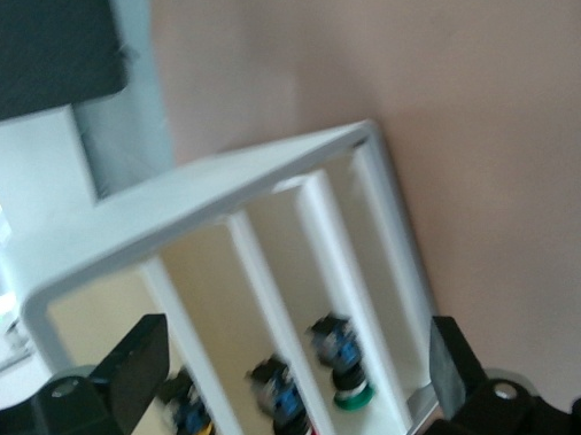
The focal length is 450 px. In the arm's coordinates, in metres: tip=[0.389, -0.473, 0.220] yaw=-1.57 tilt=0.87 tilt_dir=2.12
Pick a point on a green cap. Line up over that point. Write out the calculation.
Green cap: pixel (351, 396)
Going straight down, the gripper lands at: (546, 149)
Offset right in the picture ≈ -0.075 m
Offset up in the picture ≈ -0.226 m
Picture right, in the arm's axes = (cos(yaw), sin(yaw)) = (cos(-1.57), sin(-1.57)) = (0.001, -1.000)
Picture up, in the arm's axes = (-sin(yaw), cos(yaw)) = (1.000, 0.001)
Move = offset right × picture right + offset up × picture up = -0.075 × (0.001, -1.000) + (-0.226) × (1.000, 0.001) = (-0.226, 0.075) m
Target = tip + move = (0.389, -0.473) + (-0.226, 0.075) = (0.163, -0.398) m
Length of the move = √((-0.226)² + 0.075²) = 0.238 m
Lined up before moving (within 0.02 m)? 0.238 ≥ 0.02, so no
